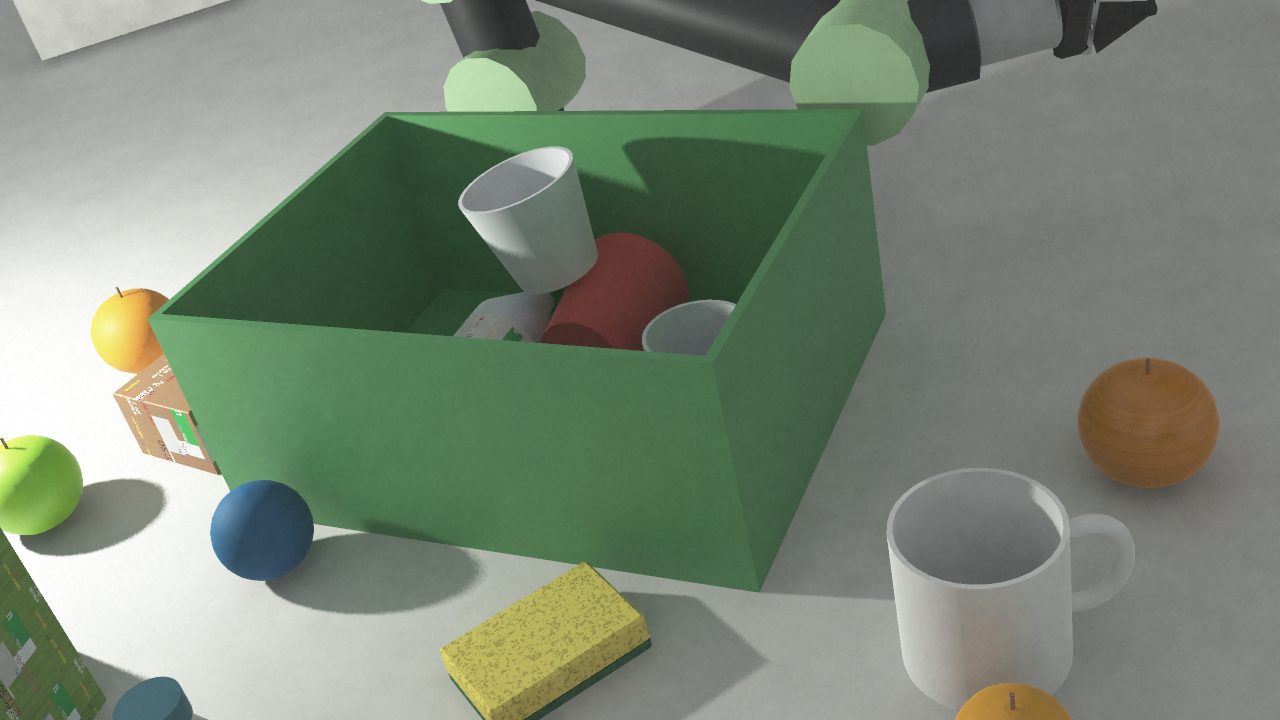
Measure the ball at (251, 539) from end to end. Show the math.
Real size ≈ 6.4 cm
Edge pixels: (225, 566), (297, 494)
Size in the image = √((297 - 225)² + (566 - 494)²) = 102 px
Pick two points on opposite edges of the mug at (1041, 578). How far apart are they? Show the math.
Real size ≈ 12.9 cm
Edge pixels: (895, 598), (1132, 567)
Size in the image = √((1132 - 895)² + (598 - 567)²) = 239 px
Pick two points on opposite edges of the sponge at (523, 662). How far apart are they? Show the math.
Real size ≈ 10.7 cm
Edge pixels: (466, 698), (627, 600)
Size in the image = √((627 - 466)² + (698 - 600)²) = 188 px
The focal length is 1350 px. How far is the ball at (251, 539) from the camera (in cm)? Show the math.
Distance from the camera = focal length × real size / size in the image = 1350 × 6.4 / 102 = 84.7 cm
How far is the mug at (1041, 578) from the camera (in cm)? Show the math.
Distance from the camera = focal length × real size / size in the image = 1350 × 12.9 / 239 = 72.9 cm
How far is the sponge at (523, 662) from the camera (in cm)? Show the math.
Distance from the camera = focal length × real size / size in the image = 1350 × 10.7 / 188 = 76.8 cm
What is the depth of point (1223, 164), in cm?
110.6
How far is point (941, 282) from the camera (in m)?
1.046
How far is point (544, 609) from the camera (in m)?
0.799
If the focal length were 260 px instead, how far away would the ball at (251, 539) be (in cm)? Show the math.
Distance from the camera = focal length × real size / size in the image = 260 × 6.4 / 102 = 16.3 cm
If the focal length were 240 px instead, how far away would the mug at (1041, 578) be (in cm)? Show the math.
Distance from the camera = focal length × real size / size in the image = 240 × 12.9 / 239 = 13.0 cm
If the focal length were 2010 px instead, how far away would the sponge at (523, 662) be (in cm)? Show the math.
Distance from the camera = focal length × real size / size in the image = 2010 × 10.7 / 188 = 114.4 cm
